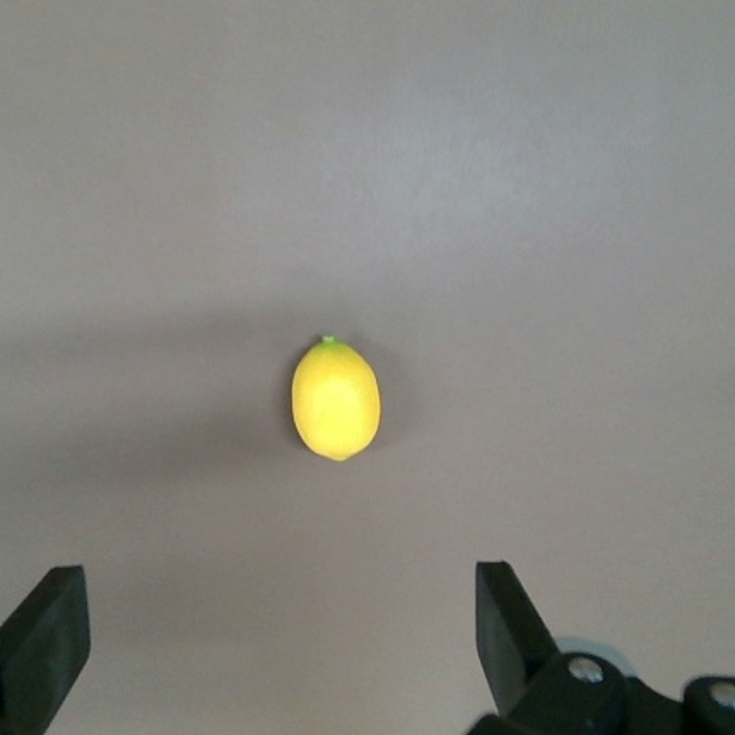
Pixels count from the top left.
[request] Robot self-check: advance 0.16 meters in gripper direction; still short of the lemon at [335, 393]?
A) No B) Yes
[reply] B
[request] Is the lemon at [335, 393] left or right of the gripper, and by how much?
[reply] Right 1.9 centimeters
